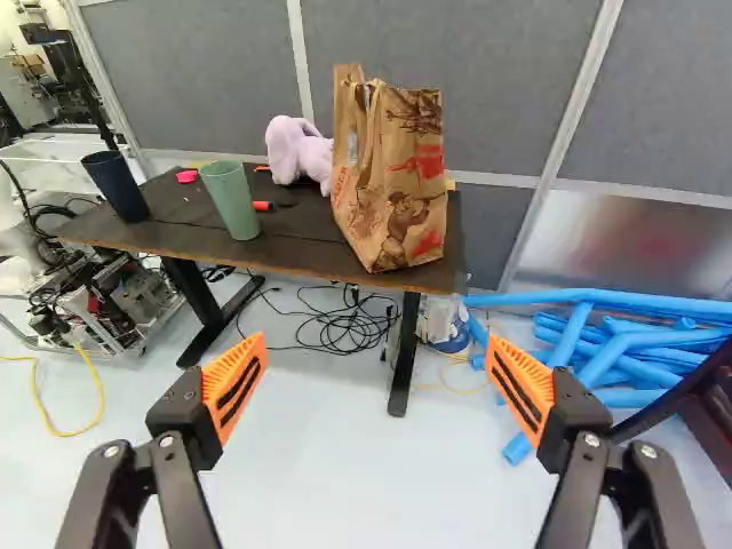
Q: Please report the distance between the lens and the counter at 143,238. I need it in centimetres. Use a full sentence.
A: The counter at 143,238 is at a depth of 67.8 cm.
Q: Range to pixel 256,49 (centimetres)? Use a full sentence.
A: Pixel 256,49 sits 84.6 cm from the camera.
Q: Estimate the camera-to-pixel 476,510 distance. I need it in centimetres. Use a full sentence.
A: Pixel 476,510 is at a depth of 77.1 cm.
